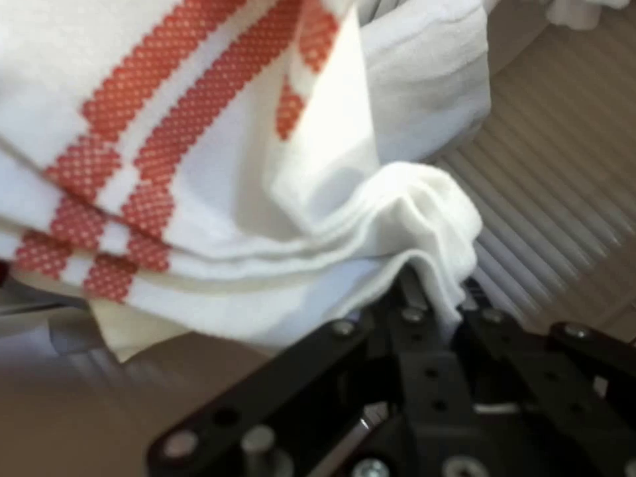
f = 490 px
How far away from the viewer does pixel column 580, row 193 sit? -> 337 millimetres
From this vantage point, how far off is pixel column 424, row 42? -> 198 millimetres
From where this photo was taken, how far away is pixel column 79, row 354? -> 218 millimetres
